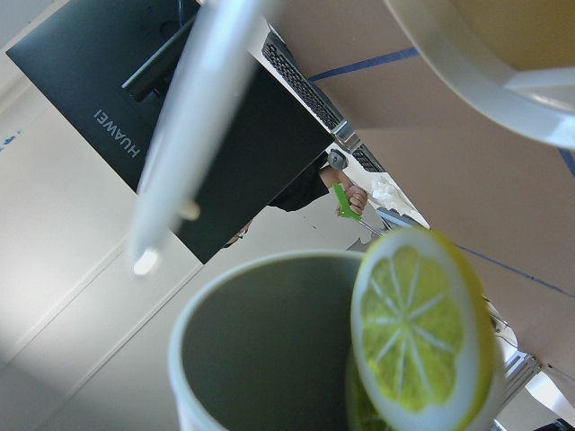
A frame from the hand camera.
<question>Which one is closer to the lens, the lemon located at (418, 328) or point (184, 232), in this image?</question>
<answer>The lemon located at (418, 328)</answer>
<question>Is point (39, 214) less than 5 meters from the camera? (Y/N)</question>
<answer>Y</answer>
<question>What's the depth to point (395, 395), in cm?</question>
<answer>11.7 centimeters</answer>
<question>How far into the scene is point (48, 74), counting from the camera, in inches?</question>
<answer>28.4 inches</answer>
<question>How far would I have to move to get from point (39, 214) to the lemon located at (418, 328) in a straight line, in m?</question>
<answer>2.719 meters</answer>
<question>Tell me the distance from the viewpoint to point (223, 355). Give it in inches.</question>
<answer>5.6 inches</answer>
